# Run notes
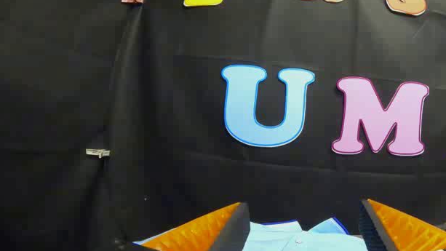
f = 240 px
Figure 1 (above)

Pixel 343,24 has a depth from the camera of 743 mm.
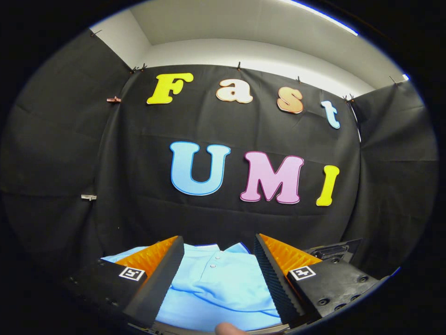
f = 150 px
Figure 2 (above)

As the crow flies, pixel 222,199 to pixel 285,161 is 451 mm.
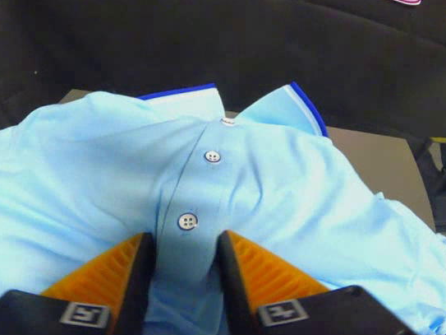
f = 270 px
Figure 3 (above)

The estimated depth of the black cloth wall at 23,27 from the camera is 525 mm.
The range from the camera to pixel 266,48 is 616 mm.
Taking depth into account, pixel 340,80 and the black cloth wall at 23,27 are 961 mm apart.
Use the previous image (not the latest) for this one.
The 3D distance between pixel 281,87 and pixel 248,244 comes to 1244 mm.
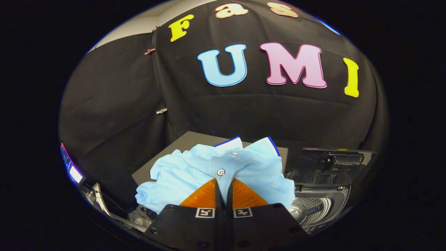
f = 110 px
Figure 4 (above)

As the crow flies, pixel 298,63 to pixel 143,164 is 1591 mm.
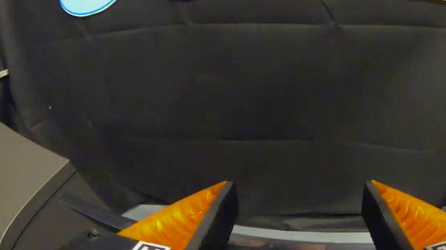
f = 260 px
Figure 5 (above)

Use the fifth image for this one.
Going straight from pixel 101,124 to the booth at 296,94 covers 658 mm.
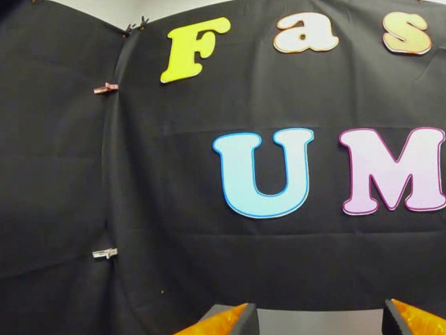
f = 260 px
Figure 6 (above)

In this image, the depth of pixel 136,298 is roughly 838 mm.
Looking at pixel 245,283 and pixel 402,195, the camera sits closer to pixel 402,195.
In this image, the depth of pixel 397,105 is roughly 598 mm.
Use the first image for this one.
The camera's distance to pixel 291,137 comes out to 816 mm.
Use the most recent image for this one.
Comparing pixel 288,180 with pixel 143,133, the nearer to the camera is pixel 288,180.
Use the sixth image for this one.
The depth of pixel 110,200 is 879 mm.
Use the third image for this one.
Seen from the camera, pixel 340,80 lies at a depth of 676 mm.
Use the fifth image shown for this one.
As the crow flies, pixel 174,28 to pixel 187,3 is 77 mm.
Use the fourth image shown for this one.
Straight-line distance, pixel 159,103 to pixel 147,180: 895 mm.
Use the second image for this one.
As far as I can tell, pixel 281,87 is 922 mm from the camera.
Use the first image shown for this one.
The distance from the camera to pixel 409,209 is 687 mm.
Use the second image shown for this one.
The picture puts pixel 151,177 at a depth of 808 mm.
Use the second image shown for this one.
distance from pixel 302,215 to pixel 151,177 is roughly 967 mm
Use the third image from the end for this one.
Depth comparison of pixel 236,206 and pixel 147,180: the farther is pixel 147,180.
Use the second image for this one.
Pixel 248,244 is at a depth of 807 mm.
